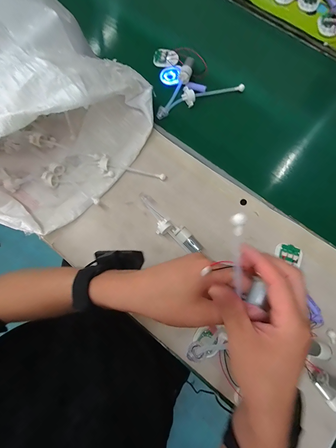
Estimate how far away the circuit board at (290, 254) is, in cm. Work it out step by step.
Edge pixels: (279, 256), (302, 256)
Actual size ≈ 4.3 cm
Apparent size = 302 - 279 = 23 px
Focal length ≈ 230 px
Distance = focal length × actual size / apparent size = 230 × 4.3 / 23 = 43.0 cm
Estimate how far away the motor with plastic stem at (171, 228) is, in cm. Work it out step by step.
Edge pixels: (140, 196), (202, 251)
Actual size ≈ 16.1 cm
Apparent size = √((202 - 140)² + (251 - 196)²) = 83 px
Distance = focal length × actual size / apparent size = 230 × 16.1 / 83 = 44.6 cm
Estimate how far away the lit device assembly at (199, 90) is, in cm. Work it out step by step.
Edge pixels: (164, 84), (244, 84)
Actual size ≈ 18.9 cm
Apparent size = 244 - 164 = 80 px
Distance = focal length × actual size / apparent size = 230 × 18.9 / 80 = 54.3 cm
